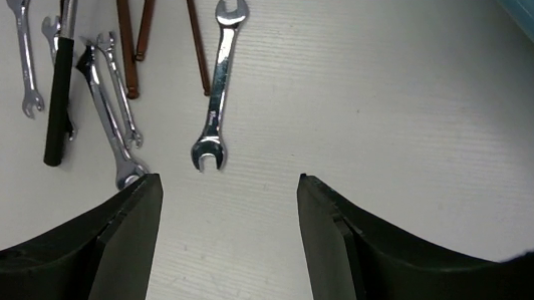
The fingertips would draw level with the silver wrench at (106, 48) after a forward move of 23 centimeters.
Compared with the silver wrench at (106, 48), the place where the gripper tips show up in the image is lower.
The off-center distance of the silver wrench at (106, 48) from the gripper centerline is 12 centimeters to the left.
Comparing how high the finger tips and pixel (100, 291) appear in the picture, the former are higher.
